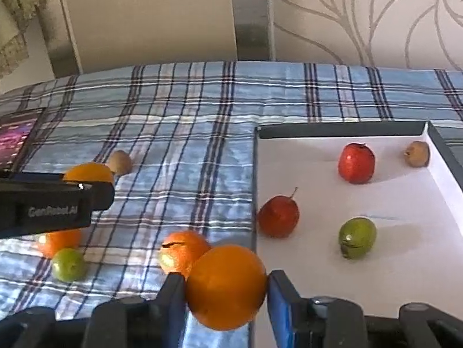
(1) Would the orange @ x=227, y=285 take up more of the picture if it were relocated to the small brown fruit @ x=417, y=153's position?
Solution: No
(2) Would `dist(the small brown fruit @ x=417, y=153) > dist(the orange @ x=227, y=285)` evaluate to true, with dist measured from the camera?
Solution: Yes
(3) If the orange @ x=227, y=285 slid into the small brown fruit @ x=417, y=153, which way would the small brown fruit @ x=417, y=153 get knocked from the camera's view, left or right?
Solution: Right
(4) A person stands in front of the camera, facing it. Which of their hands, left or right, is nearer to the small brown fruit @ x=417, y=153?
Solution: Left
